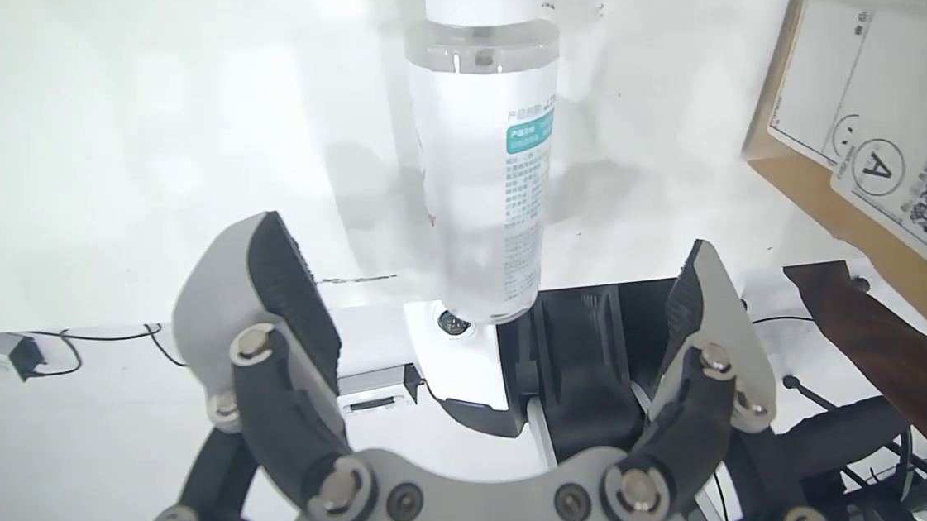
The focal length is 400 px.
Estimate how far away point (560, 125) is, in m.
0.139
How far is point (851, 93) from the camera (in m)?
0.102
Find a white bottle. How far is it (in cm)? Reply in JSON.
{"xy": [485, 55], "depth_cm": 8.9}
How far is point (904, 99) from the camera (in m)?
0.088
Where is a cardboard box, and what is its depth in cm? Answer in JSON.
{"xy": [786, 167], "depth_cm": 13.0}
